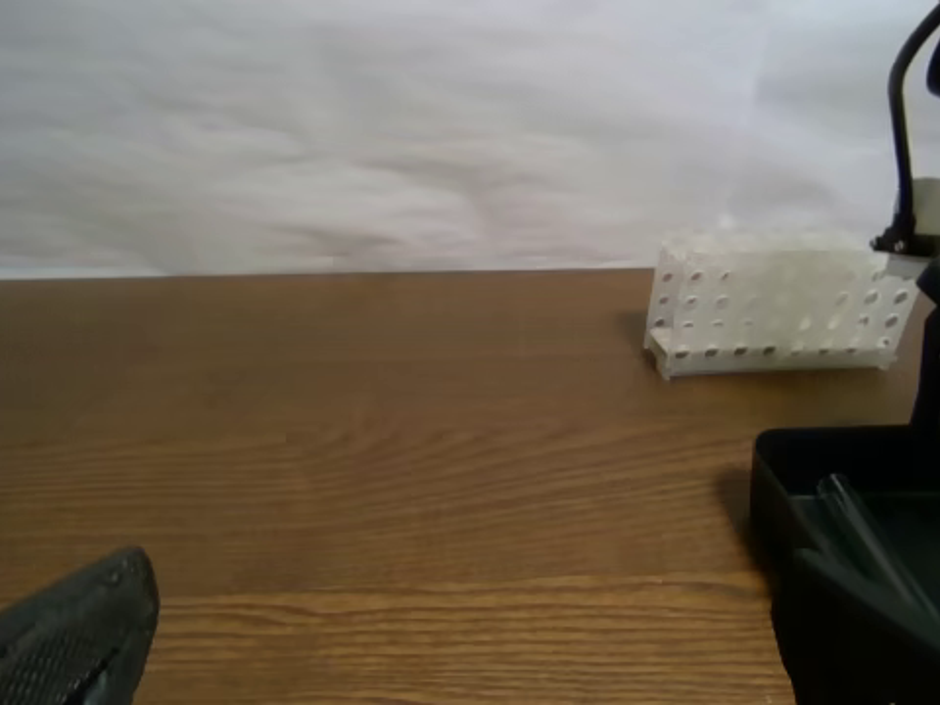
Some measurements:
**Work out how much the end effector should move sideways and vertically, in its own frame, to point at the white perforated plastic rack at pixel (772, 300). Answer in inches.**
right by 7.8 inches and down by 3.6 inches

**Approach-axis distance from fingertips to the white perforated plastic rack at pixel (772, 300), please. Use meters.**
about 0.361 meters

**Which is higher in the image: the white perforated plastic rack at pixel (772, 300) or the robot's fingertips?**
the white perforated plastic rack at pixel (772, 300)

